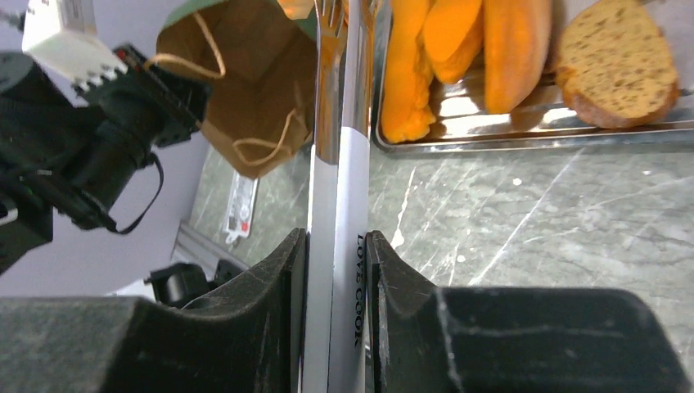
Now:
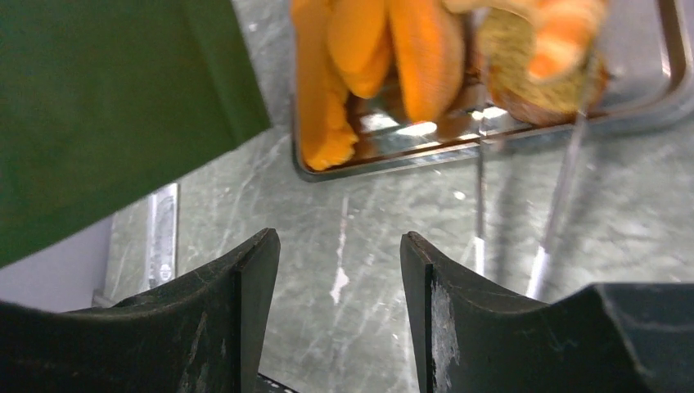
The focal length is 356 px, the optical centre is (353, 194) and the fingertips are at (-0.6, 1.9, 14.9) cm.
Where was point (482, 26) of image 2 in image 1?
[567, 32]
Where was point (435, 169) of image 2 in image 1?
[499, 156]
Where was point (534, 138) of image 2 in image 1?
[597, 140]
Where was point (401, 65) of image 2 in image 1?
[486, 59]
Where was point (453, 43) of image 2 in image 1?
[537, 45]
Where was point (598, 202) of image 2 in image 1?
[646, 205]
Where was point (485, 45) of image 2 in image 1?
[566, 50]
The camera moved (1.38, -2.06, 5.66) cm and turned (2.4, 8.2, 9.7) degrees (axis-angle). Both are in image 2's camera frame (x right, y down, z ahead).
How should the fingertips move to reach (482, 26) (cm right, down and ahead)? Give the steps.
In image 1: (567, 32)
Lens distortion: small
Without the rotation = (567, 32) rotated by (-2.4, -8.2, -9.7) degrees = (474, 33)
Disparity in x = 474 − 482 = -8 px, too small to triangulate
Estimated depth ≈ 28.1 cm
Right of the camera ≈ 10.3 cm
Down from the camera ≈ -13.4 cm
From the fingertips = (right, down, depth) − fingertips = (10.3, -13.4, 28.1) − (-0.6, 1.9, 14.9) = (10.9, -15.3, 13.2) cm
Is that point where the fingertips would close? no
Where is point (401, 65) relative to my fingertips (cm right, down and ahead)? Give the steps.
In image 1: (486, 59)
Lens distortion: small
Without the rotation = (486, 59) rotated by (-2.4, -8.2, -9.7) degrees = (407, 65)
Disparity in x = 407 − 401 = 6 px, too small to triangulate
Estimated depth ≈ 28.1 cm
Right of the camera = (x − centre x) × depth ÷ focal length = (401 − 353) × 28.1 ÷ 356 = 3.8 cm
Down from the camera = (y − centre y) × depth ÷ focal length = (65 − 194) × 28.1 ÷ 356 = -10.2 cm
From the fingertips = (right, down, depth) − fingertips = (3.8, -10.2, 28.1) − (-0.6, 1.9, 14.9) = (4.4, -12.1, 13.2) cm
Is that point where the fingertips would close? no
